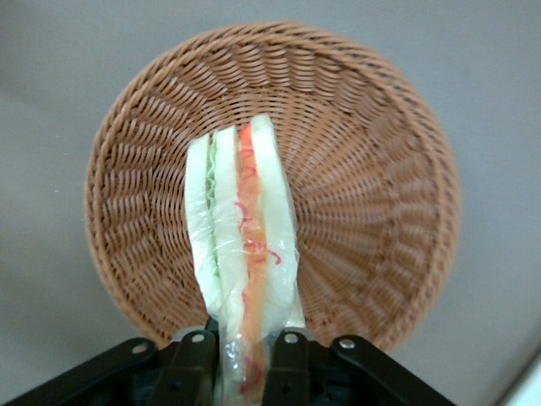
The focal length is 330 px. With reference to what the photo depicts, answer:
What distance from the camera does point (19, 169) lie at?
318 mm

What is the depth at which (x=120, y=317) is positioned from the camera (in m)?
0.343

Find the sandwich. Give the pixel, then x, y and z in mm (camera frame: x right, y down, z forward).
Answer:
[243, 255], at (-12, 20, 137)

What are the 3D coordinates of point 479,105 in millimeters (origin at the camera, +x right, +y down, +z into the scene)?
(177, -88, 279)

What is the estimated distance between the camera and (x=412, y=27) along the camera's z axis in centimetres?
27.1

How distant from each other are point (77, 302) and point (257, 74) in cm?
29.4

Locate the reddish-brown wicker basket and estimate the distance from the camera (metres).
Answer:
(372, 169), 0.281 metres

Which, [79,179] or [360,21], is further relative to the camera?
[79,179]

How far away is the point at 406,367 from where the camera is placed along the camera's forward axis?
0.332 m

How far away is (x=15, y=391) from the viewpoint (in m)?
0.369

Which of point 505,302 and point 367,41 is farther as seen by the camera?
point 505,302

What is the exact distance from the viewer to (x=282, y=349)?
110 mm

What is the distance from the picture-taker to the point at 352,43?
0.223m

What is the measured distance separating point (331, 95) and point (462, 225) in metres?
0.170

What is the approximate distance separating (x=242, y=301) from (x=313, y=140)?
0.183m

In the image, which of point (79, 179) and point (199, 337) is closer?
point (199, 337)

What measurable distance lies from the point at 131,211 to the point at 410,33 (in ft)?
0.929

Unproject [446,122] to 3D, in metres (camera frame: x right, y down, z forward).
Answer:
(0.151, -0.074, 0.284)

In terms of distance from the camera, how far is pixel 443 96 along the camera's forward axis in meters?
0.280
